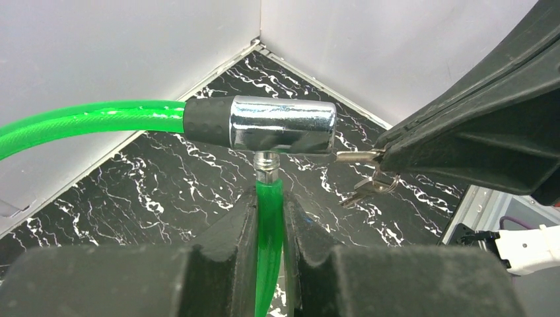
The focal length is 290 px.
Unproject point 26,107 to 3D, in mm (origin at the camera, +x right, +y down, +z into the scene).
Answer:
(-435, -94, 492)

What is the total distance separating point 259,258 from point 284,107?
0.233 ft

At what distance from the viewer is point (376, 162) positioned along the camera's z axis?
0.141 m

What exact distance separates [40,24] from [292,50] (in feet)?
2.034

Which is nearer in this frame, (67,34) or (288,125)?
(288,125)

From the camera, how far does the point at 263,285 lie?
0.466 feet

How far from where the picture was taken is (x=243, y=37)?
34.24 inches

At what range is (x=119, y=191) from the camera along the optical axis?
0.637m

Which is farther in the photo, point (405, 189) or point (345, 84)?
point (345, 84)

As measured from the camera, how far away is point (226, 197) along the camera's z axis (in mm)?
644

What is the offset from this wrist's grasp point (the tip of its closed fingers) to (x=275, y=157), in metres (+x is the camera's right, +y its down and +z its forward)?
(0.002, -0.019, -0.032)

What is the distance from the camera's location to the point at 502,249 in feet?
1.506

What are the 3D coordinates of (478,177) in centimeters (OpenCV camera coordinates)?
(10.3, 0.8, 14.2)

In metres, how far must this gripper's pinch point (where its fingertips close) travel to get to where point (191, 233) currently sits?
0.499

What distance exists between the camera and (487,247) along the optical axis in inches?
18.76

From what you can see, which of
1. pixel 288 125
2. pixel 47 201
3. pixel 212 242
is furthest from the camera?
pixel 47 201

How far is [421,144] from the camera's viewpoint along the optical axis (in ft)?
0.428

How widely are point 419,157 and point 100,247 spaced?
5.33 inches

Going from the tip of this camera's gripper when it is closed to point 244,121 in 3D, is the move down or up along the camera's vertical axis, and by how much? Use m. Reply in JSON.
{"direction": "up", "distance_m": 0.032}

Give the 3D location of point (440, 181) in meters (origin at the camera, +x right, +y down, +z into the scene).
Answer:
(0.404, 0.051, 0.693)

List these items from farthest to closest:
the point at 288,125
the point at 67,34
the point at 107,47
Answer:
the point at 107,47, the point at 67,34, the point at 288,125

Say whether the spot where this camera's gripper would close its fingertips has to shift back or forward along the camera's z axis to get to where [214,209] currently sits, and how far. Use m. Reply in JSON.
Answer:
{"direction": "forward", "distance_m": 0.479}

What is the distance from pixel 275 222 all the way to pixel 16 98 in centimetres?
57.1

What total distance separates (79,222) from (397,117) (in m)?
0.811

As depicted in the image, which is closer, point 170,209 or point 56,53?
point 56,53

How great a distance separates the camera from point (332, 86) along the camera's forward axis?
86.6 centimetres

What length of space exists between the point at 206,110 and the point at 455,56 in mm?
653
